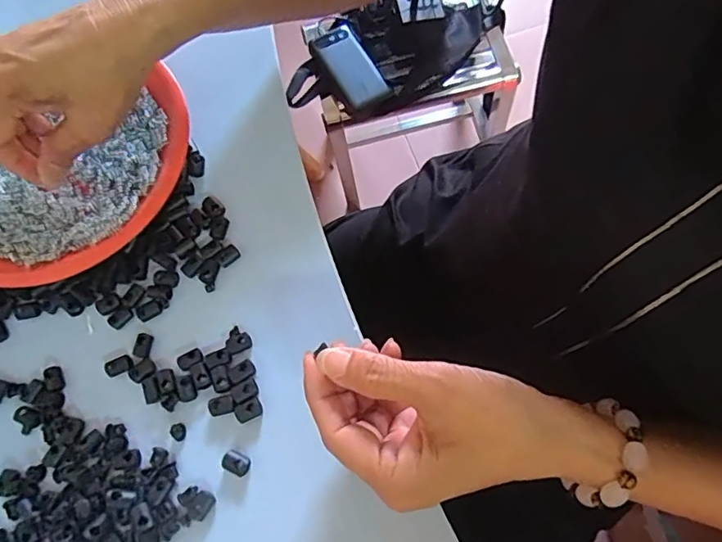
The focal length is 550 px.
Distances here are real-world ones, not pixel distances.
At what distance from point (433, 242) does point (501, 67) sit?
18.21 inches

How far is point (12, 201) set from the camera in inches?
14.95

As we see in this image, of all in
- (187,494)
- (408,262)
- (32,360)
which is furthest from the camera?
(408,262)

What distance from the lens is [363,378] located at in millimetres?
264

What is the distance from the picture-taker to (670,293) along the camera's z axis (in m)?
0.224

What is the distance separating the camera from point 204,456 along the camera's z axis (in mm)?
318

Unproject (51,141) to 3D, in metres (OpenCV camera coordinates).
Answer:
(-0.191, -0.080, 0.337)

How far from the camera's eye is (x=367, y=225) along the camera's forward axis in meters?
0.583

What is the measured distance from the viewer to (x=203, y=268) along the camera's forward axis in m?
0.361

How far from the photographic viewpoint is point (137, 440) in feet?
1.066

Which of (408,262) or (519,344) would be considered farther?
(408,262)

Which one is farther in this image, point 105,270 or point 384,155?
point 384,155

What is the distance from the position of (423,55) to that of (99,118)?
62.0 cm

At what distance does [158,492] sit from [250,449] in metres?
0.056

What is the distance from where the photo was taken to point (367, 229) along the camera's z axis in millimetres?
579

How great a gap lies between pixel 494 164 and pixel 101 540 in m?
0.398

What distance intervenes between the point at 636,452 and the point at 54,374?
0.334 m

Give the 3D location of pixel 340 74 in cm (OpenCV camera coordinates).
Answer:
(-2.9, -28.0, 77.8)

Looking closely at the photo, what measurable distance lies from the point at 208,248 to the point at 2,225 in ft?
0.464

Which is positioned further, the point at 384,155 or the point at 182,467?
the point at 384,155

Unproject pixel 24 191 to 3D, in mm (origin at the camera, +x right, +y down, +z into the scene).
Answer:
(-236, -55, 383)

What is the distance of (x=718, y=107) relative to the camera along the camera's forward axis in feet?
0.648

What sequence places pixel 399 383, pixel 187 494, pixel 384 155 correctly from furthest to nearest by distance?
pixel 384 155 > pixel 187 494 > pixel 399 383
